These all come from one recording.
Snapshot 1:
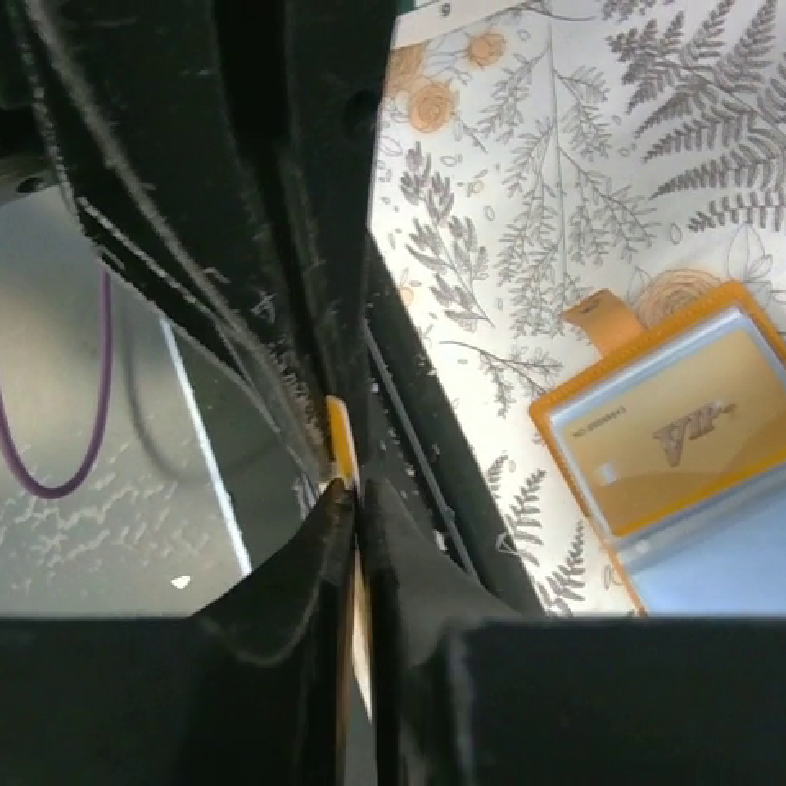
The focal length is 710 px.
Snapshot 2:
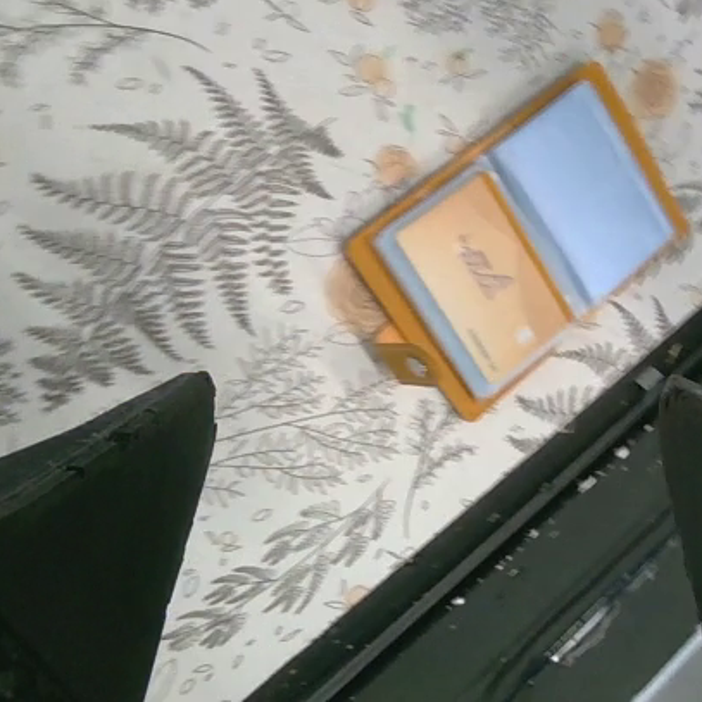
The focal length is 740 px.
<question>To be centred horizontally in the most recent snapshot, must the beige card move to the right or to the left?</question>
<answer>left</answer>
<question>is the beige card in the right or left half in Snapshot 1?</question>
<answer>right</answer>
